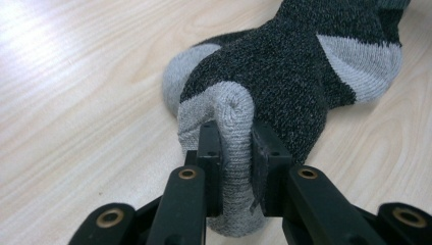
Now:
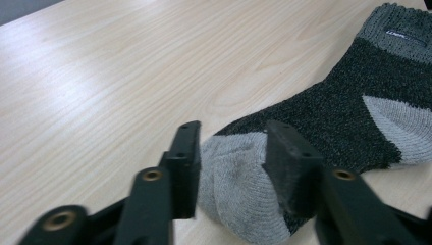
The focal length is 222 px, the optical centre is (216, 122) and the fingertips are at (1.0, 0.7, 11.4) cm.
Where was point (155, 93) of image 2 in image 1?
[130, 9]
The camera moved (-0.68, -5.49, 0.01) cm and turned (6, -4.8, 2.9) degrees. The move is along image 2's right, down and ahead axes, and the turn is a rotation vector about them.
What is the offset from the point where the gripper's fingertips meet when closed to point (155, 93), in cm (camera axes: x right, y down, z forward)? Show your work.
Same point in image 1: (130, 9)
Lens distortion: small
Corrected for the turn = (130, 9) rotated by (-6, 4.8, -2.9) degrees = (149, 43)
Shift in y = 43 - 93 = -50 px
Pixels from centre = 43 - 122 = -79 px
Depth = (focal length * move down - pixels from centre * move ahead) / shift = (222 * (-5.49) - (-79) * 0.01) / (-50) = (-1218.78 - (-0.79)) / (-50) = -1217.99 / (-50) = 24.4 cm
Right of the camera = (x - centre x) * depth / focal length = (155 - 216) * 24.4 / 222 = -6.7 cm
Down from the camera = (y - centre y) * depth / focal length = (93 - 122) * 24.4 / 222 = -3.2 cm
Offset = (right, down, depth) - fingertips = (-6.7, -3.2, 24.4) - (1.0, 0.7, 11.4) = (-7.7, -3.9, 13.0) cm
Between the fingers? no
